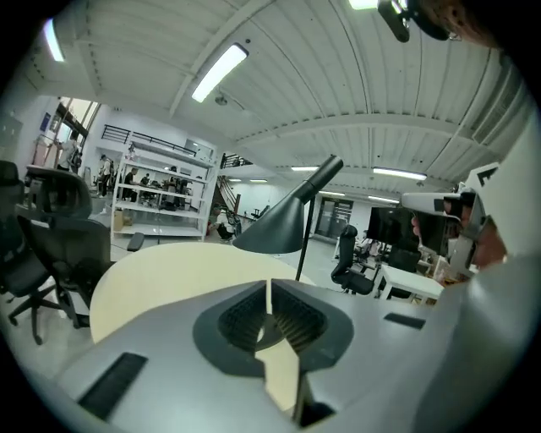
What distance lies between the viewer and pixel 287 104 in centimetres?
177.0

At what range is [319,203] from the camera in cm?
549.8

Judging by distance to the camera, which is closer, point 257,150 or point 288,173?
point 257,150

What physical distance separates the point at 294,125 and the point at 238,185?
4.882 m

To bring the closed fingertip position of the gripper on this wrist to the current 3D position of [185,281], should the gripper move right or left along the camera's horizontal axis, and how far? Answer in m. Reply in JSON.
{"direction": "left", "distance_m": 0.389}

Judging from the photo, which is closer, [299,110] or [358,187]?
[299,110]

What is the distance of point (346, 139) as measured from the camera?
225.1 cm

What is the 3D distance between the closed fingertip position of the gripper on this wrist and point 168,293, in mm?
539

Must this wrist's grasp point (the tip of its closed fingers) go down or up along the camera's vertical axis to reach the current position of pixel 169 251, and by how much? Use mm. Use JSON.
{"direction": "down", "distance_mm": 165}

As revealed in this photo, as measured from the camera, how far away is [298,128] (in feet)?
7.152

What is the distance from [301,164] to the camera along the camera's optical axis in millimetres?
4323

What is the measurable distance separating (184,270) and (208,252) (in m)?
0.282

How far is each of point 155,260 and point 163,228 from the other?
111.77 inches

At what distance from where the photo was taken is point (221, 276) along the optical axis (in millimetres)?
612

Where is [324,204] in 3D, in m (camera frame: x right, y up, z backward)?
(2.404, 0.541, -5.437)

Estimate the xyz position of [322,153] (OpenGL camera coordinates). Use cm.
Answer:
(144.0, 173.5, -317.9)

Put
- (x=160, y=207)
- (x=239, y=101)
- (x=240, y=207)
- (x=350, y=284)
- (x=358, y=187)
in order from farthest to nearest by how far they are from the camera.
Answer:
(x=240, y=207) > (x=358, y=187) > (x=160, y=207) > (x=239, y=101) > (x=350, y=284)

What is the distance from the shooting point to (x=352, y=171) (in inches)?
133.61

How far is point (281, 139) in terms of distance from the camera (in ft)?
9.862

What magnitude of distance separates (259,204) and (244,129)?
3511 mm

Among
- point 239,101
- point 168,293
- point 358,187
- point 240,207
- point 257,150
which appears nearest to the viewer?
point 168,293

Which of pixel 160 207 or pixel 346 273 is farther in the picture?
pixel 160 207

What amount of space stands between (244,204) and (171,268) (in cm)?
599.7

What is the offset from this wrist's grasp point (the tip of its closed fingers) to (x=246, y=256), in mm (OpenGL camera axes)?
(-189, -254, -831)

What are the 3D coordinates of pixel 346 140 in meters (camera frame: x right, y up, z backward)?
(1.654, 1.649, -2.313)

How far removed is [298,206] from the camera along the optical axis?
10.84 inches

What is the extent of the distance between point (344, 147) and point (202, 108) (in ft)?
10.869
